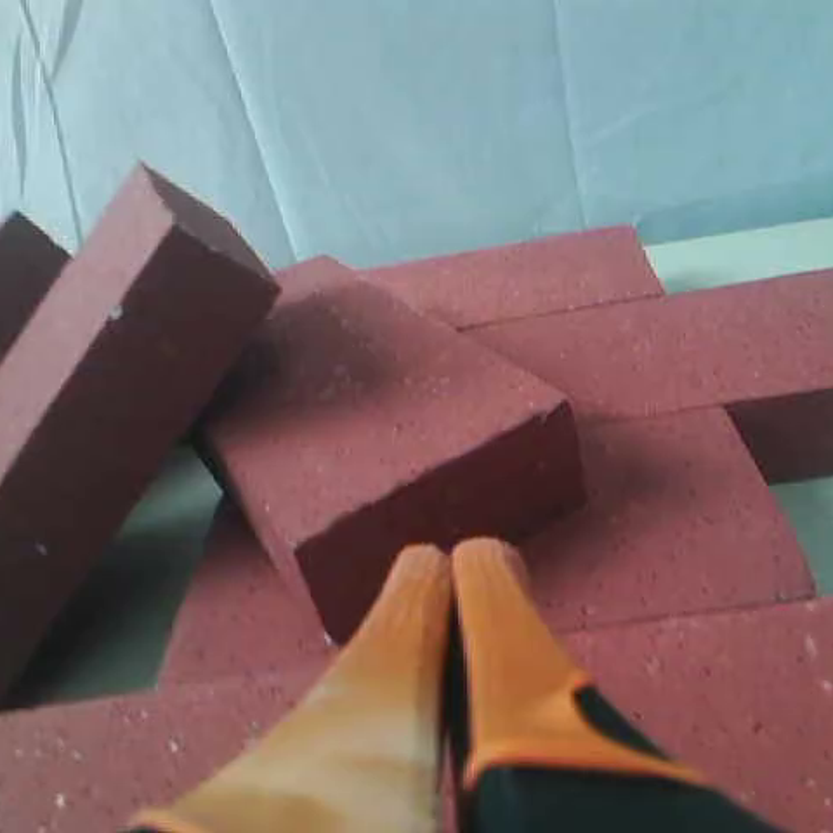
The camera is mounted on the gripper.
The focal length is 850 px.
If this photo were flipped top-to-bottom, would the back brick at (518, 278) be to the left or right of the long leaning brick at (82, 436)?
Right.
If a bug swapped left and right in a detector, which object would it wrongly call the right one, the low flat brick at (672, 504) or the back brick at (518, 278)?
The back brick.
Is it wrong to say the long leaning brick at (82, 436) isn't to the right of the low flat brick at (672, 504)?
No.
